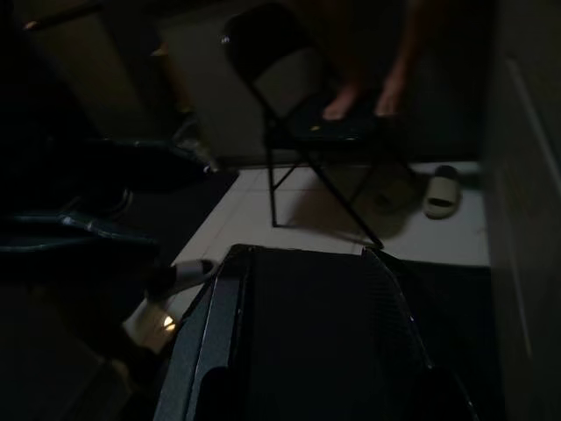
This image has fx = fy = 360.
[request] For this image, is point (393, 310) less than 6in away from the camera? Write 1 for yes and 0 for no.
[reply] 1
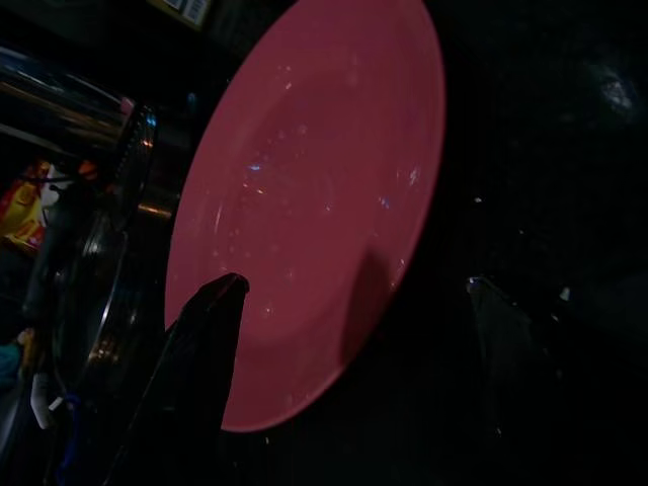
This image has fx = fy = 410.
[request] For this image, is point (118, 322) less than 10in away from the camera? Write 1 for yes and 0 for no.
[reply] 0
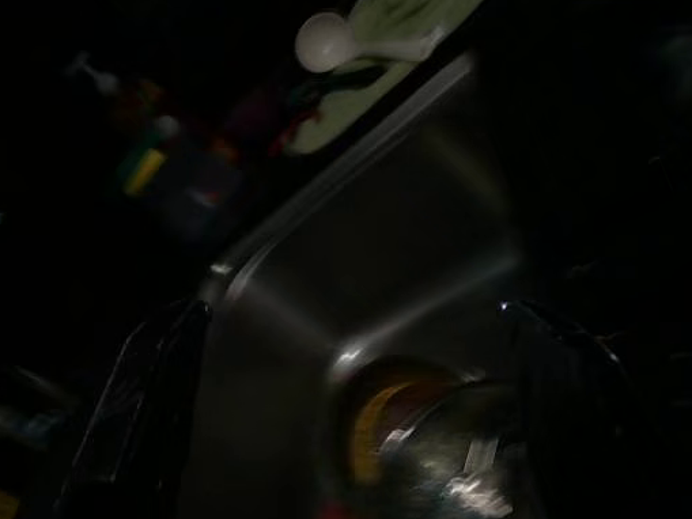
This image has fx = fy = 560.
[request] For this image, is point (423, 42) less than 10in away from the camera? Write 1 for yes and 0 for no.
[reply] 0
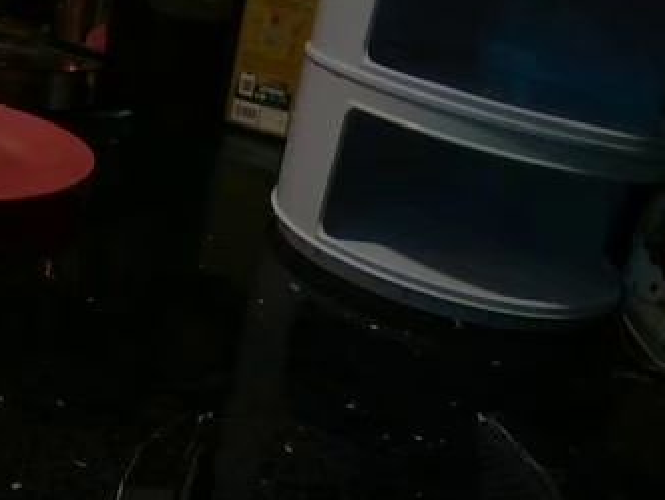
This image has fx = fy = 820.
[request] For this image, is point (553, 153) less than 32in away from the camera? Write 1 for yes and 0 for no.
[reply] 1
